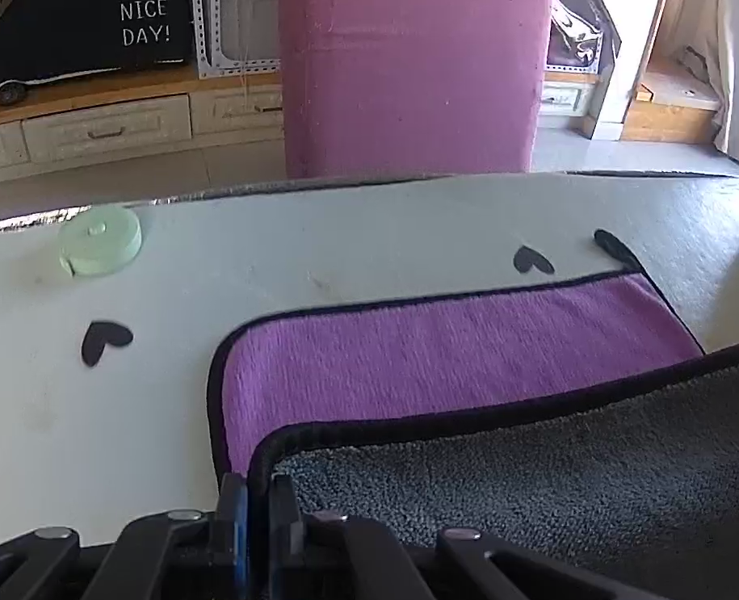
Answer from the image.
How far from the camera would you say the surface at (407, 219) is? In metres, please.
0.39 m
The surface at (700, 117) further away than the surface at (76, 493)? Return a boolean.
true
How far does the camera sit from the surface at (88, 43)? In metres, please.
1.43 m
